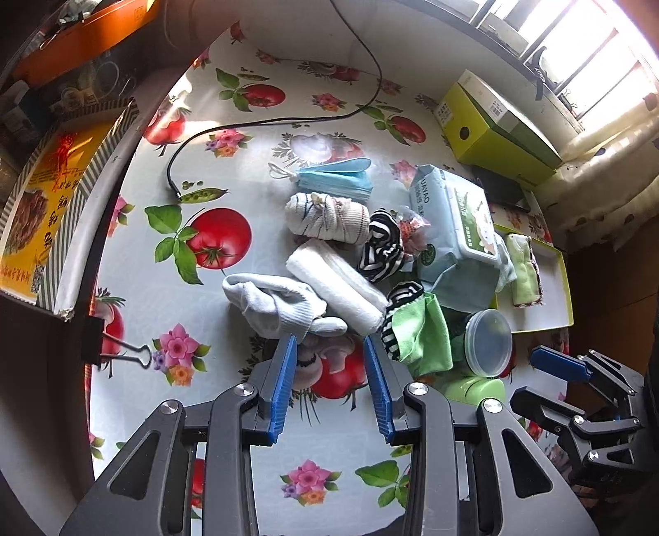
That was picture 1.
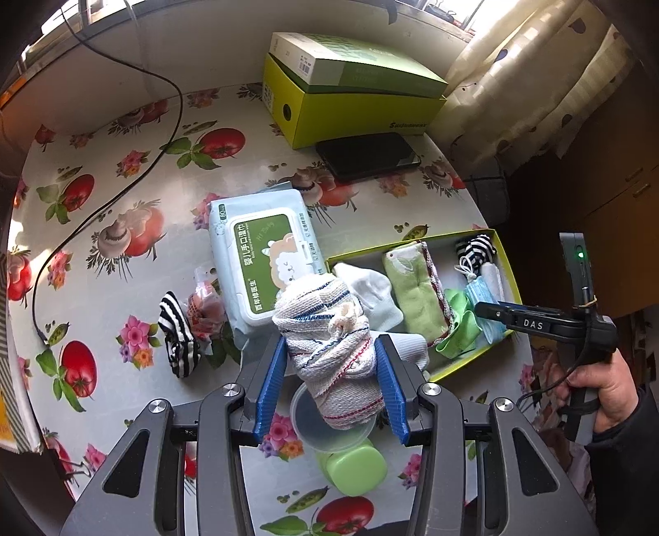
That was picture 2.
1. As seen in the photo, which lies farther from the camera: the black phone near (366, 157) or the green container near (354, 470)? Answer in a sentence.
Between the green container near (354, 470) and the black phone near (366, 157), the one that lies farther from the camera is the black phone.
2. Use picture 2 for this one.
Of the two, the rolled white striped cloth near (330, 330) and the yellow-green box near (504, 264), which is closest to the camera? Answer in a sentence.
Of the rolled white striped cloth near (330, 330) and the yellow-green box near (504, 264), the one in front from the camera's view is the rolled white striped cloth.
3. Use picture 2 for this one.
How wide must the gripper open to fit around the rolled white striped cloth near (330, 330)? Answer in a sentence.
For the rolled white striped cloth near (330, 330), the width is 0.040 m.
